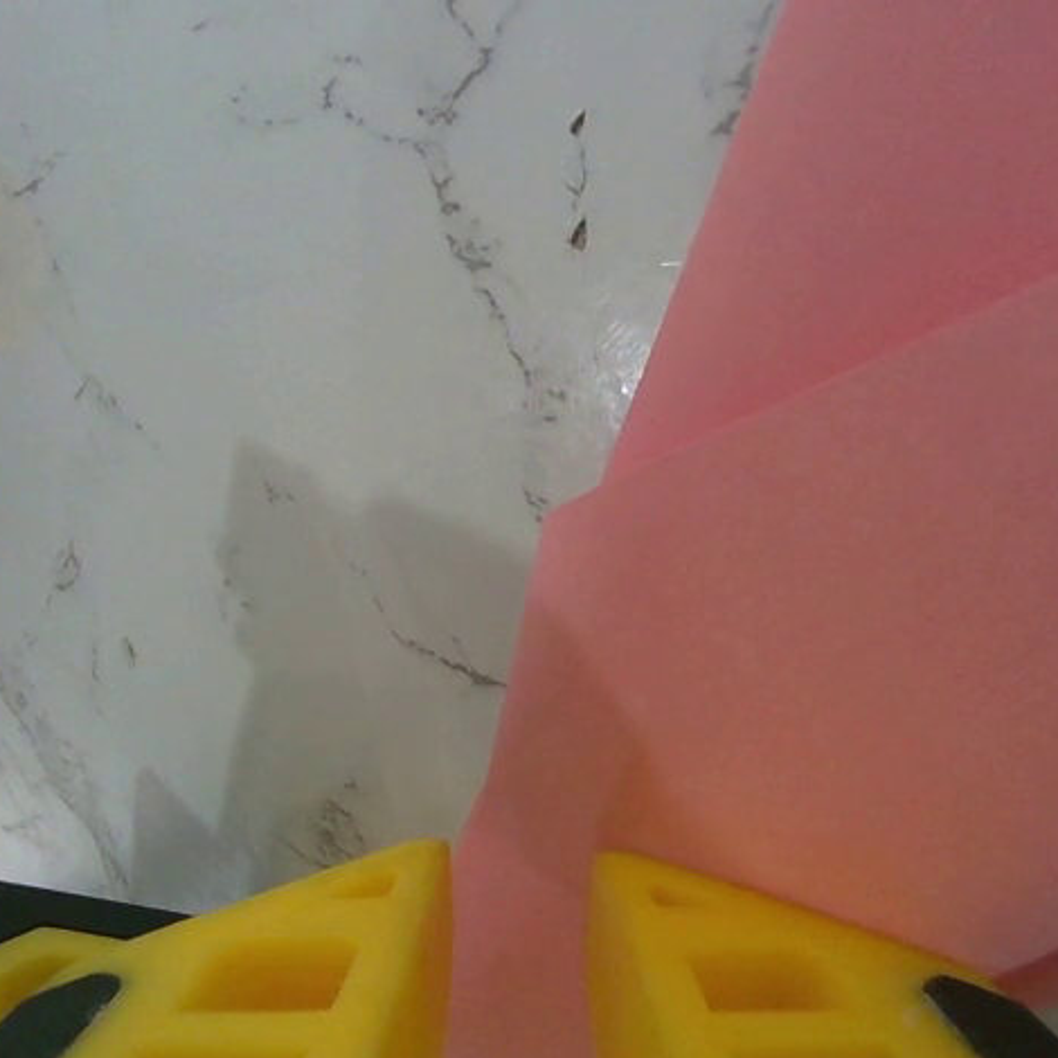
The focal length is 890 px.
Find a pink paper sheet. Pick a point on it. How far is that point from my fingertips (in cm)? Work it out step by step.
Where the fingertips would meet: pixel (529, 889), depth: about 9.3 cm
Pink paper sheet: pixel (881, 658), depth: about 6.8 cm
Forward = object depth - fingertip depth = 6.8 - 9.3 = -2.5 cm
Right of the fingertips: about 2.7 cm
Down from the fingertips: about -2.8 cm
Total distance = sqrt(forward^2 + right^2 + down^2) = sqrt((-2.5)^2 + 2.7^2 + (-2.8)^2) = 4.6 cm
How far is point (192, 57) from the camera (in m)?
0.123
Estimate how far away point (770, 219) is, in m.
0.073
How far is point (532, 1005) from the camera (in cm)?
10.2
